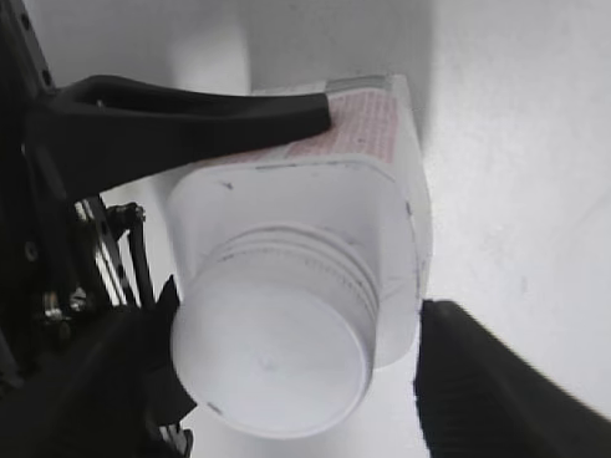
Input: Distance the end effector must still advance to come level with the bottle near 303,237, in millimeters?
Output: Close to 17 mm.
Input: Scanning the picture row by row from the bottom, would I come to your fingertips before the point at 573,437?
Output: No.
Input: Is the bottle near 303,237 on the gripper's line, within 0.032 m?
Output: yes
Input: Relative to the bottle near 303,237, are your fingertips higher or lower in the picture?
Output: The fingertips are lower in the picture.
